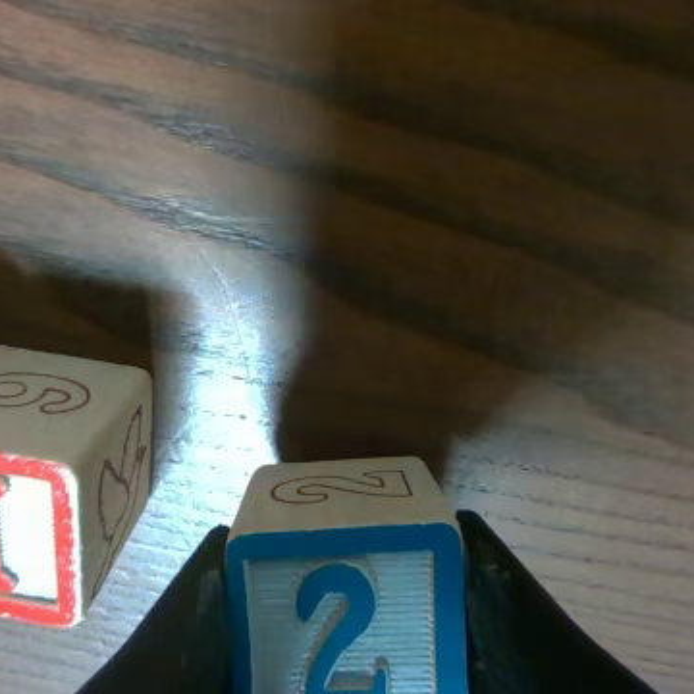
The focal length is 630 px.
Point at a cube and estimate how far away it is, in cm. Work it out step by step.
Pixel: (346, 550)
Edge pixels: (228, 580), (463, 575)
Apparent size = √((463 - 228)² + (580 - 575)²) = 235 px
Physical size ≈ 2.9 cm
Distance from the camera = focal length × physical size / apparent size = 630 × 2.9 / 235 = 7.8 cm
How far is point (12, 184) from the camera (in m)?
0.099
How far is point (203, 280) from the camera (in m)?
0.102
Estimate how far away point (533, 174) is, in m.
0.092
